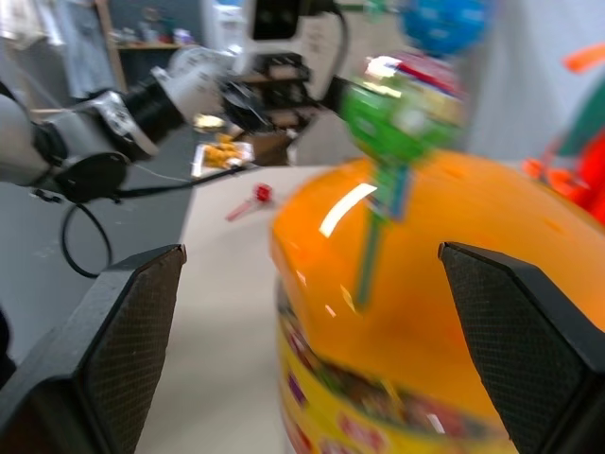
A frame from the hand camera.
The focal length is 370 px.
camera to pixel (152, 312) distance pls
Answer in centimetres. About 7.9 centimetres.
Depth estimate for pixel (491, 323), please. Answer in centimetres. About 8.0 centimetres.
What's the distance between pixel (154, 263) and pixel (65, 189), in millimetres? About 308 millimetres.
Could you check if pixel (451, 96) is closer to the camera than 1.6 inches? No.
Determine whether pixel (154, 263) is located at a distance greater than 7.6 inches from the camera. No.
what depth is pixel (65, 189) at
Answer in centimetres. About 33.3 centimetres.
